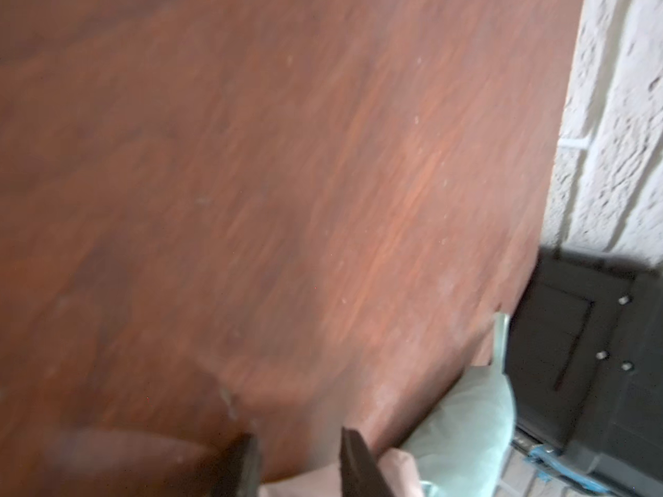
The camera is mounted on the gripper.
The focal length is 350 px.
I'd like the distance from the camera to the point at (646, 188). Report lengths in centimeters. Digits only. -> 33.2
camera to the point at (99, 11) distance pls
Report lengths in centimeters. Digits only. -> 3.9
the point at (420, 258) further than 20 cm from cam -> no
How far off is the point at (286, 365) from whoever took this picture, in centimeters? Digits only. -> 9.6
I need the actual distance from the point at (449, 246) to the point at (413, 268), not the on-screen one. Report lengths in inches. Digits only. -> 1.4
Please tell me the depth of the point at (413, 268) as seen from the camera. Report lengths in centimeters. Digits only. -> 14.3
